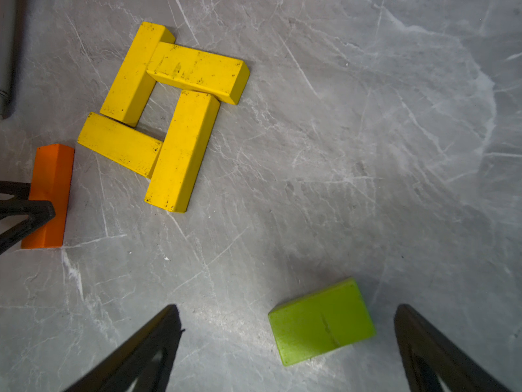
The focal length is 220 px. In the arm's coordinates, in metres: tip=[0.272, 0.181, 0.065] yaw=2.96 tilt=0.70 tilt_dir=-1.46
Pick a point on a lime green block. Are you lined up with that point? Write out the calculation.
Lime green block: pixel (325, 320)
Going straight down, the gripper lands at: (304, 294)
Offset right in the image ≈ 0.012 m
Offset up in the image ≈ -0.012 m
Image right, in the arm's axes = (cos(yaw), sin(yaw)) = (cos(2.96), sin(2.96)) = (-0.984, 0.181)
Image up, in the arm's axes = (-sin(yaw), cos(yaw)) = (-0.181, -0.984)
Move = offset right · image right + offset up · image up = 0.012 · (-0.984, 0.181) + (-0.012) · (-0.181, -0.984) = (-0.010, 0.014) m
Target = tip + move = (0.272, 0.181) + (-0.010, 0.014) = (0.262, 0.195) m
Distance to move = √((-0.010)² + 0.014²) = 0.017 m
Lined up (within 0.02 m)? 0.017 < 0.02, so yes
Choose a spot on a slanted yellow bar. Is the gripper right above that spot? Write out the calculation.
Slanted yellow bar: pixel (175, 174)
Going straight down, the gripper lands at: (304, 294)
Offset right in the image ≈ -0.100 m
Offset up in the image ≈ 0.076 m
Image right, in the arm's axes = (cos(yaw), sin(yaw)) = (cos(2.96), sin(2.96)) = (-0.984, 0.181)
Image up, in the arm's axes = (-sin(yaw), cos(yaw)) = (-0.181, -0.984)
Move = offset right · image right + offset up · image up = -0.100 · (-0.984, 0.181) + 0.076 · (-0.181, -0.984) = (0.085, -0.093) m
Target = tip + move = (0.272, 0.181) + (0.085, -0.093) = (0.357, 0.088) m
Distance to move = √(0.085² + (-0.093)²) = 0.126 m
Lined up (within 0.02 m)? 0.126 ≥ 0.02, so no
